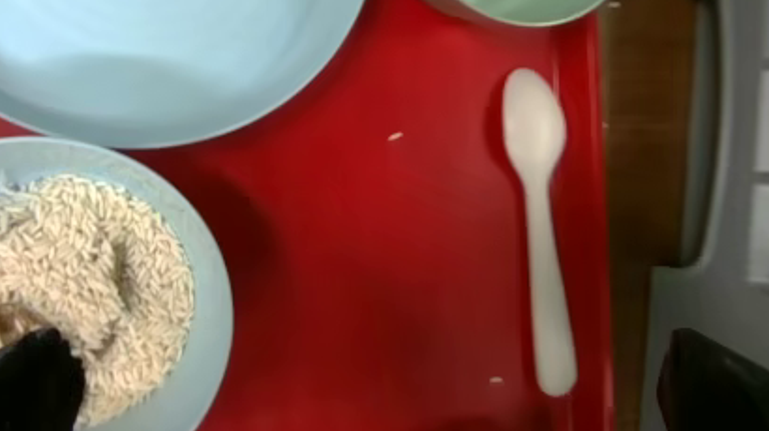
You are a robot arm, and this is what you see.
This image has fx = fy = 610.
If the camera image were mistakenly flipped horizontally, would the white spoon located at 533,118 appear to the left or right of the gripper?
Left
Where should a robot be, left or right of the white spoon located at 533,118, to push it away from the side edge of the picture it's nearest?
Right
